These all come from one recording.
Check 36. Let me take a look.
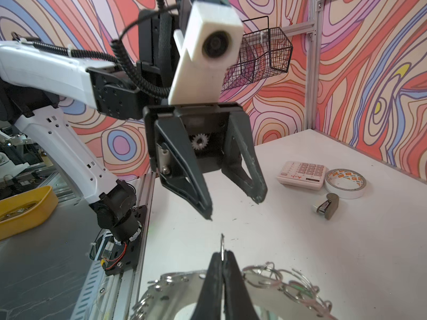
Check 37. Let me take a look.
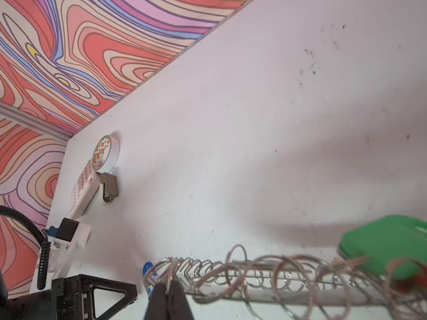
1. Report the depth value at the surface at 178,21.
474 mm
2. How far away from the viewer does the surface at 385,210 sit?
225 mm
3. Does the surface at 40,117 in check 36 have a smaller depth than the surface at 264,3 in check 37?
yes
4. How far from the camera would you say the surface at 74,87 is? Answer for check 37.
612 mm
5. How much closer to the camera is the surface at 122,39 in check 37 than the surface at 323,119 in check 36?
253 mm
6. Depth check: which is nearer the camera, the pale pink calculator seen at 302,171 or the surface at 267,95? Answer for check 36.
the pale pink calculator seen at 302,171
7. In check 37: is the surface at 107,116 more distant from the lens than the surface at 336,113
yes
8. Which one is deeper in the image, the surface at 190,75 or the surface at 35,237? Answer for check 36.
the surface at 35,237
